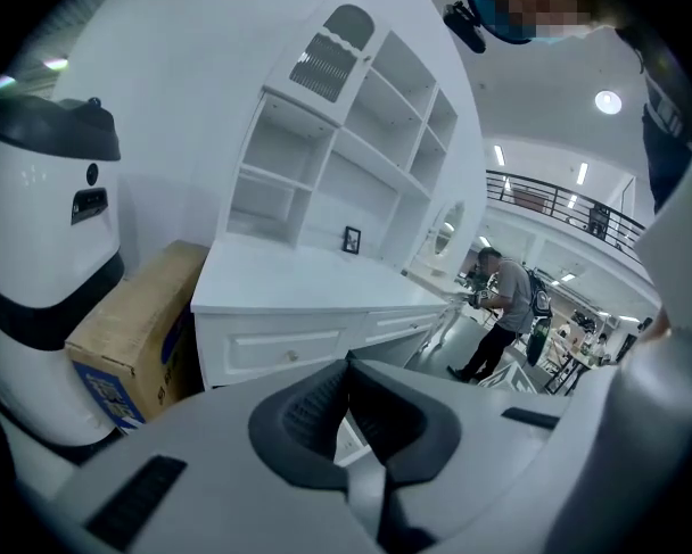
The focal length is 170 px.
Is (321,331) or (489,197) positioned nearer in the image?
(321,331)

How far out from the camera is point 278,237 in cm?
77.2

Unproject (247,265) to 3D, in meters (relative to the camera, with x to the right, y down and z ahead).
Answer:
(-0.263, -0.030, 0.424)

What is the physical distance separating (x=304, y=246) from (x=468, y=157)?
5.656 ft

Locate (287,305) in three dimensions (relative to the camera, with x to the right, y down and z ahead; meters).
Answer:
(-0.117, 0.057, 0.333)

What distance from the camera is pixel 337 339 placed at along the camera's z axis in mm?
466

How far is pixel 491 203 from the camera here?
9.507 feet

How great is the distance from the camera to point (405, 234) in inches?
43.78

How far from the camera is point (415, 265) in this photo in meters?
1.540

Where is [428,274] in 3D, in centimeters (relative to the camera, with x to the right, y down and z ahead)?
(79.0, -2.0, 156.0)

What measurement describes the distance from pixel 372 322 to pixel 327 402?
1.482ft

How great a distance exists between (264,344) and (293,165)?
30.26 inches

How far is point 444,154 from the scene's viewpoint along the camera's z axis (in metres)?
0.857

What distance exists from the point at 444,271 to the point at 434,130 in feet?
4.631

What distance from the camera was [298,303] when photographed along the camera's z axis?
0.355 m

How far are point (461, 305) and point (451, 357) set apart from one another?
63.5cm

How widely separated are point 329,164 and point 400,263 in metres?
0.755

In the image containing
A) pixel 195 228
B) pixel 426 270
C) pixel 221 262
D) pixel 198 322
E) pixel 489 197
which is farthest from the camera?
pixel 489 197

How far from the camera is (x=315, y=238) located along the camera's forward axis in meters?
0.949

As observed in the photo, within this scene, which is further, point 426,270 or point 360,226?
point 426,270

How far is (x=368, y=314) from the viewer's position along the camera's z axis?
0.486m

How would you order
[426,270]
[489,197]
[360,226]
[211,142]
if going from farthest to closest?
[489,197]
[426,270]
[360,226]
[211,142]

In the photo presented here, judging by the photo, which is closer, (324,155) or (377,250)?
(324,155)
